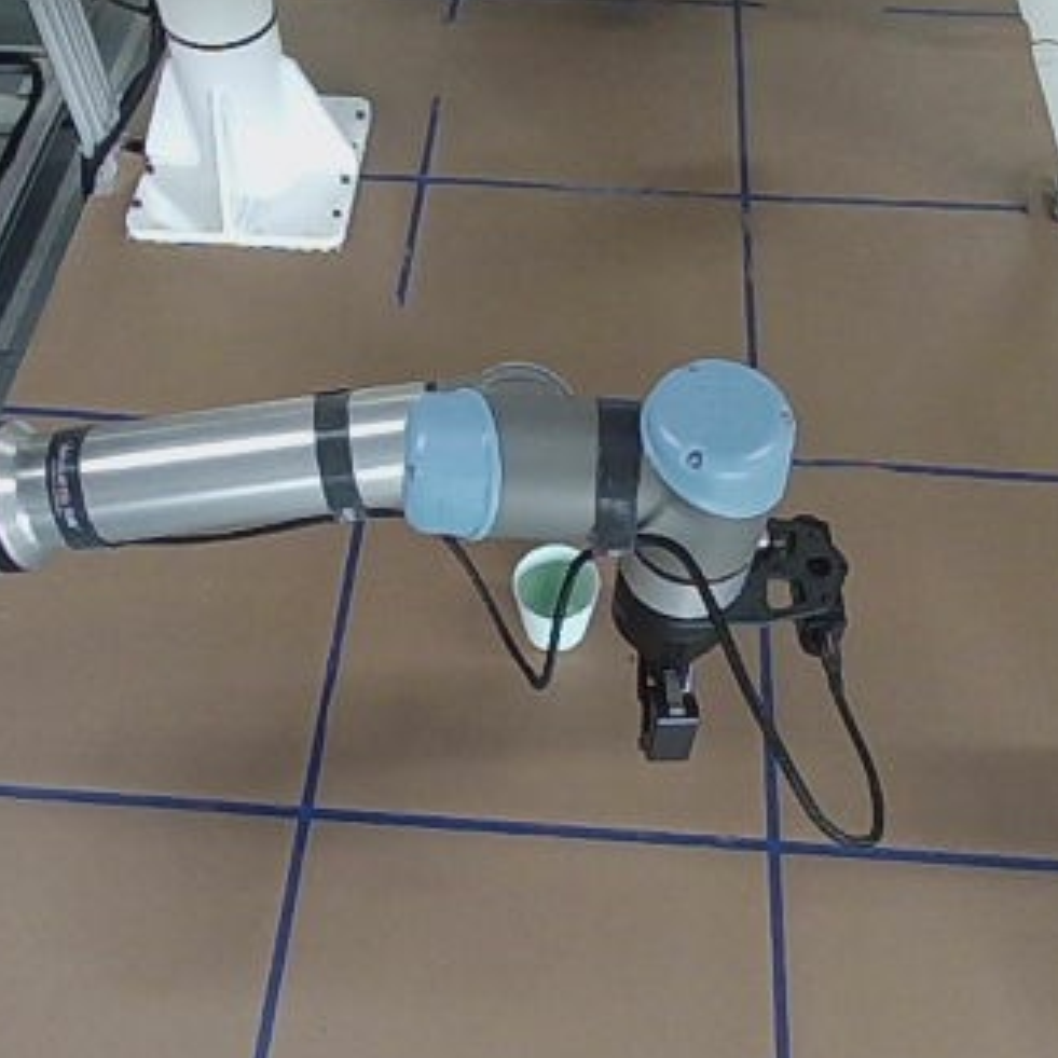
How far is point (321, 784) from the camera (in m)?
1.035
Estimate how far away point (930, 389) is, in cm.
129.2
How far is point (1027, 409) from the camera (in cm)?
127.4
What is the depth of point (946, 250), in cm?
140.9
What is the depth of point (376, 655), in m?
1.104
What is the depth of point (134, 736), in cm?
106.2
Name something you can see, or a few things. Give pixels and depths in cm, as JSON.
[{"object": "white pedestal column", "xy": [237, 143], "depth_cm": 136.9}]
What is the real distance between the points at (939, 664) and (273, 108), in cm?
93.9
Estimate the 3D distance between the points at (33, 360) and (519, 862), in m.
0.761
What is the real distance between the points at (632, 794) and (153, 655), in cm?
45.7
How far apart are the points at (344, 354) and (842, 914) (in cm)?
75.6
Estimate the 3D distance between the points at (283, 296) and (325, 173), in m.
0.192
